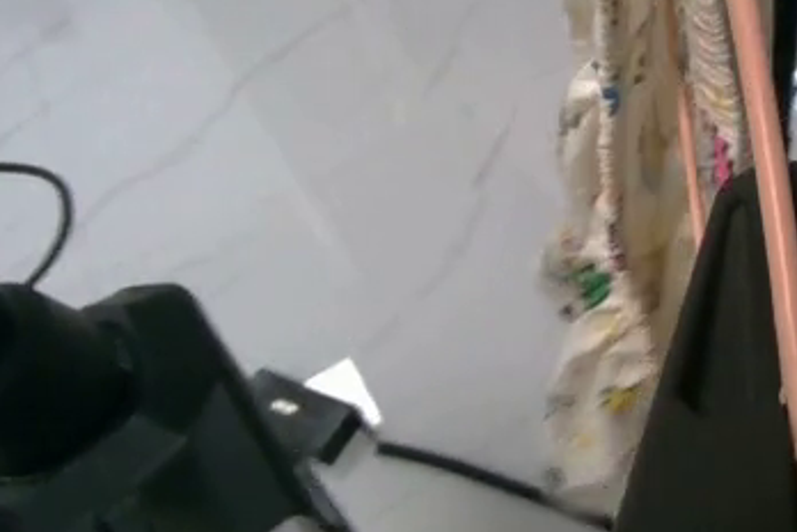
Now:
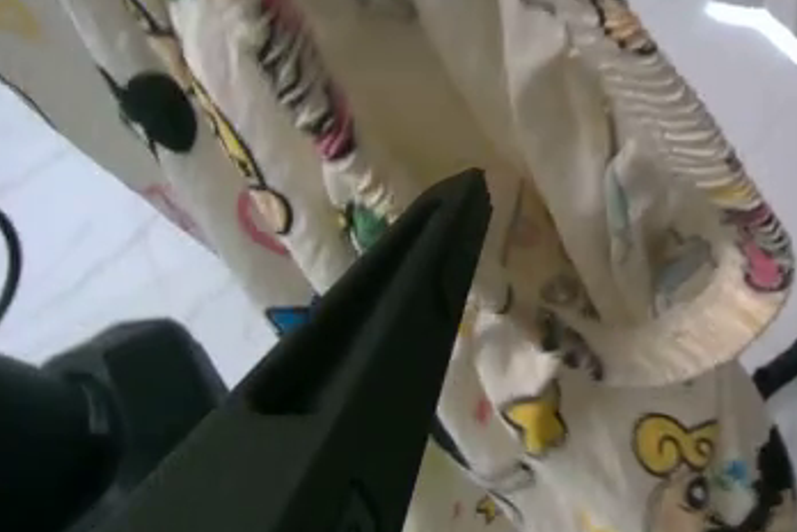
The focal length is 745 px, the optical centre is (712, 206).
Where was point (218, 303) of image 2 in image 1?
hidden
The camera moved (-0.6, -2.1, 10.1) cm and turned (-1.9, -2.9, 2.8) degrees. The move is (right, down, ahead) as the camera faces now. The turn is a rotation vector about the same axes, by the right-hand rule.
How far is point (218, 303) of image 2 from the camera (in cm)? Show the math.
Match in image 1: hidden, so can't triangulate
Depth ≈ 133.2 cm
